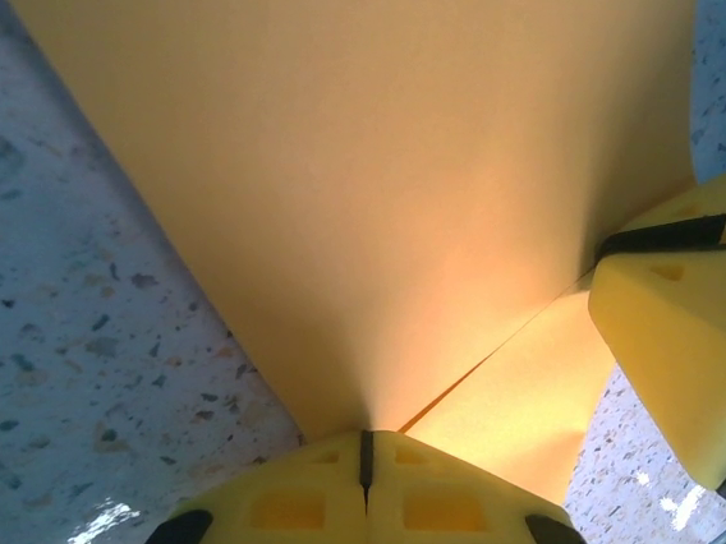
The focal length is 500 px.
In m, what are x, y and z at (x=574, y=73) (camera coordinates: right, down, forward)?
(0.035, -0.033, 0.081)

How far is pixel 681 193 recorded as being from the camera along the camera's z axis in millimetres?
104

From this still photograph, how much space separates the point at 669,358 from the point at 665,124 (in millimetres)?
47

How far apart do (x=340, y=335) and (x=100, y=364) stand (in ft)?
0.11

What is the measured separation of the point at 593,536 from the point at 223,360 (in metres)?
0.16

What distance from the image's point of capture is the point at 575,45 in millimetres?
79

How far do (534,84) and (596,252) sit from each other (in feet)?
0.14

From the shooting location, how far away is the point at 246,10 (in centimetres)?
5.5

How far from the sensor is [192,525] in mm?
60

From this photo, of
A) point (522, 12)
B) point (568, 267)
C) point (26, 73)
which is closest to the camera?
point (26, 73)

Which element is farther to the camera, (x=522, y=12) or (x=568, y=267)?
(x=568, y=267)

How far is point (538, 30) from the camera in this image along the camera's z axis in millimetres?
74

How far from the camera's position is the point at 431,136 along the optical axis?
0.07 m

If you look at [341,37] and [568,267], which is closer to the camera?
[341,37]

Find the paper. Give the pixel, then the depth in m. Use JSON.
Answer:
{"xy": [373, 161], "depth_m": 0.070}

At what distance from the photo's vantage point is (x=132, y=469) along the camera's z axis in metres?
0.07

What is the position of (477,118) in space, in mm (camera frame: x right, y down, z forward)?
(17, -23, 76)

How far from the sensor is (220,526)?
60 mm
